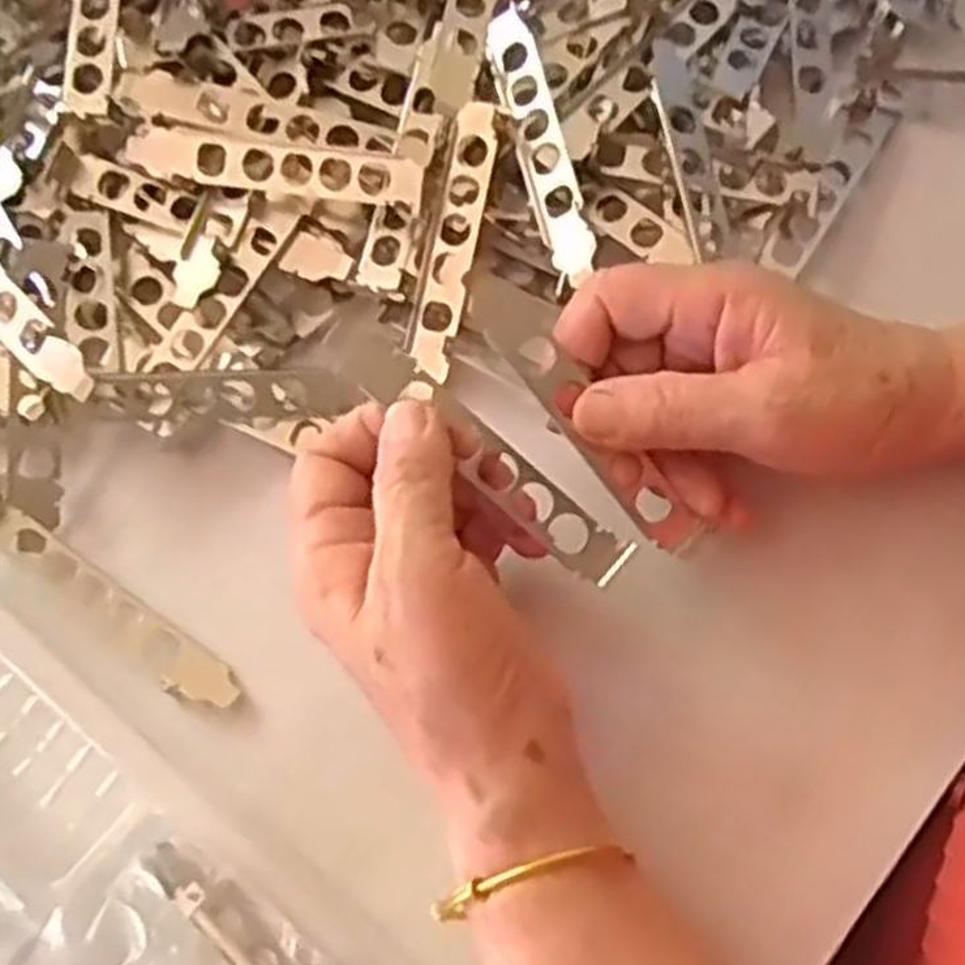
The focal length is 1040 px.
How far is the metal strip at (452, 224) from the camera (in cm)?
41.5
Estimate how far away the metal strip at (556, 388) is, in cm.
36.1
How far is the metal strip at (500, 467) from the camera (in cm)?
34.7
